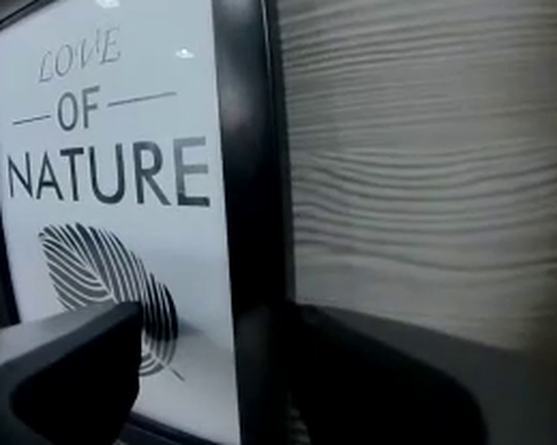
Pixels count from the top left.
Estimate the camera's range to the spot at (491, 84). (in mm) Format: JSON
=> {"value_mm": 80}
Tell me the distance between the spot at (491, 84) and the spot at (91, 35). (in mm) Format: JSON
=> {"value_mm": 127}
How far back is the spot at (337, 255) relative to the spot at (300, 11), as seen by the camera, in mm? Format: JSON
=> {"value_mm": 30}
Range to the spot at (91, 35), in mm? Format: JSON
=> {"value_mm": 85}
